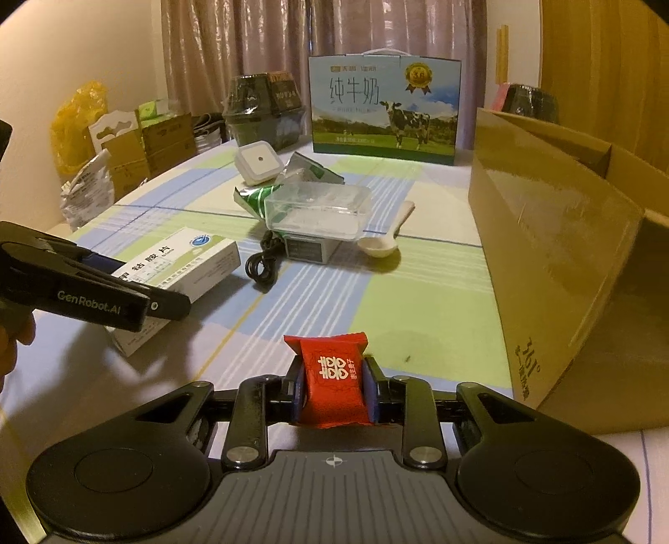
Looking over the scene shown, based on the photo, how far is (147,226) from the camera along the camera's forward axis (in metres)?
0.365

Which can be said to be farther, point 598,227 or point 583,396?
point 583,396

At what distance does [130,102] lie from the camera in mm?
1356

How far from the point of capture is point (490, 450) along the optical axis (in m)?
0.054

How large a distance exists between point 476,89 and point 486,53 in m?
0.197

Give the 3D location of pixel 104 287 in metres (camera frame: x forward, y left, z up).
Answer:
(0.113, 0.103, 0.000)

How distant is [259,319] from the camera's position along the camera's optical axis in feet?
0.721

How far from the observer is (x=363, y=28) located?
1.095 meters

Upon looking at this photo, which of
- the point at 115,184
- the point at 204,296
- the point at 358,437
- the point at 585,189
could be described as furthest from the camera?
the point at 115,184

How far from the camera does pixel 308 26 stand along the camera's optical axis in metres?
1.101

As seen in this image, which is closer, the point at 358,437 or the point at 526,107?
the point at 358,437

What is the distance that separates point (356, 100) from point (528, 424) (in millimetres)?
565

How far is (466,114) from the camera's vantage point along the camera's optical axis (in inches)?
46.59

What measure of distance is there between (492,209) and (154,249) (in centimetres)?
29.8

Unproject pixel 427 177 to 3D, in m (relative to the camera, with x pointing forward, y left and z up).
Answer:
(0.457, -0.149, 0.176)

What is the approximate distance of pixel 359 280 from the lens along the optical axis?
0.255m

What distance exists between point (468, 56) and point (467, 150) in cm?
87.5

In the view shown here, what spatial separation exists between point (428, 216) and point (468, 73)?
1237 millimetres

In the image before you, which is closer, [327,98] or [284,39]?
[327,98]

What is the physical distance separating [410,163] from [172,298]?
0.473m

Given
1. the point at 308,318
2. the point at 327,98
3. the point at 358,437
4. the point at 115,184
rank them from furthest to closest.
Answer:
the point at 115,184, the point at 327,98, the point at 308,318, the point at 358,437

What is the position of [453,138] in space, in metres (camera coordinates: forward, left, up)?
(0.475, -0.211, 0.264)

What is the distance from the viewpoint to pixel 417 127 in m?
0.486
